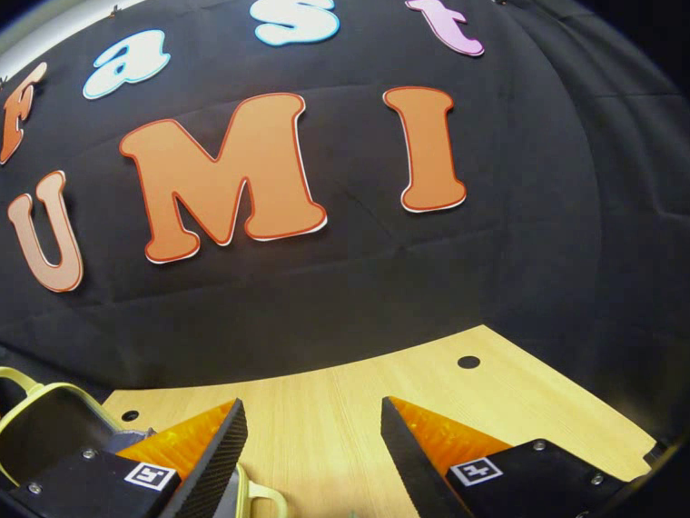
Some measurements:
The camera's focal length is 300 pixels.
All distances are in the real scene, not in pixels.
Pixel (304, 362) and pixel (537, 151) are 88.3 centimetres apart.
Between pixel (218, 457) and pixel (360, 284), the more distant from the lens is pixel (360, 284).
From where the picture was taken, pixel (414, 196) is about 58.2 centimetres away.
Of the two, pixel (304, 362) and pixel (351, 69), the farther is pixel (304, 362).
Seen from the camera, pixel (537, 151) lies at a depth of 61.7 centimetres.
The camera is separated from pixel (458, 448) by 8.9 centimetres.
